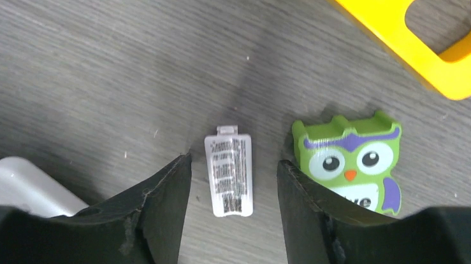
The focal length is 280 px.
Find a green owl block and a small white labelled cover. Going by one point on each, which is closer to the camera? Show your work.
Green owl block: at (349, 163), depth: about 13.3 cm
Small white labelled cover: at (228, 176), depth: about 15.4 cm
Compare the depths: 13.3 < 15.4
Answer: green owl block
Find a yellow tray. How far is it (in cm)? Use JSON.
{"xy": [413, 36], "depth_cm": 11.2}
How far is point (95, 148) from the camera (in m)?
0.15
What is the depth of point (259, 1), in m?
0.12
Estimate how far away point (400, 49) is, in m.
0.12
